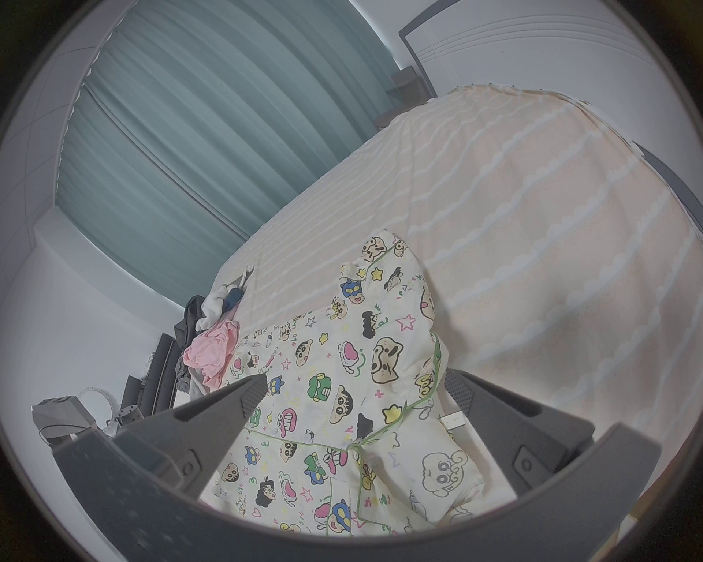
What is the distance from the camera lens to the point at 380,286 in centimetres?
32.7

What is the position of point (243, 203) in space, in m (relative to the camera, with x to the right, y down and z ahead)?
(-0.861, -0.619, 1.326)

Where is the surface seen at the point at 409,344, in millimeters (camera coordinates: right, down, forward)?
(66, 71, 203)

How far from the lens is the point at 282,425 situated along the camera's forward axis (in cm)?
26.9

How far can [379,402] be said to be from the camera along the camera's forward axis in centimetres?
16.7

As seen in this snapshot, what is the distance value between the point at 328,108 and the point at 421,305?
55.10 inches

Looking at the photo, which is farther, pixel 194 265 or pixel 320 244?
pixel 194 265

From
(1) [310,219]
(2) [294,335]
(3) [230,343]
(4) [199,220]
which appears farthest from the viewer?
(4) [199,220]

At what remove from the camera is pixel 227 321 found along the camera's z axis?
2.010 feet

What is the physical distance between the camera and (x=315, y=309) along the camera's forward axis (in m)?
0.397

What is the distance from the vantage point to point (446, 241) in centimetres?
27.8

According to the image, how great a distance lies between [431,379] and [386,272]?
0.207 metres

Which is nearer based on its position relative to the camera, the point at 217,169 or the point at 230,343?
the point at 230,343

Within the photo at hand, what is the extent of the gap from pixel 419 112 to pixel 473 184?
44.5 centimetres

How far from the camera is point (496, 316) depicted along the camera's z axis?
185mm

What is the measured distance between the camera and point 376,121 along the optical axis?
1.103 m

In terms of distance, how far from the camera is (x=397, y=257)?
33.2 cm

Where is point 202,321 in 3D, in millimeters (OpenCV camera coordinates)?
(-548, 147, 578)

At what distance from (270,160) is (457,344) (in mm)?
1496

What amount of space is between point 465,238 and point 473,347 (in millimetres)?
160

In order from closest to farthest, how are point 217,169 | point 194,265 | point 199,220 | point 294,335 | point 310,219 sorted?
point 294,335, point 310,219, point 217,169, point 199,220, point 194,265

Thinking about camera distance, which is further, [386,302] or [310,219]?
[310,219]

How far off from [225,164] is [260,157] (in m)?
0.275
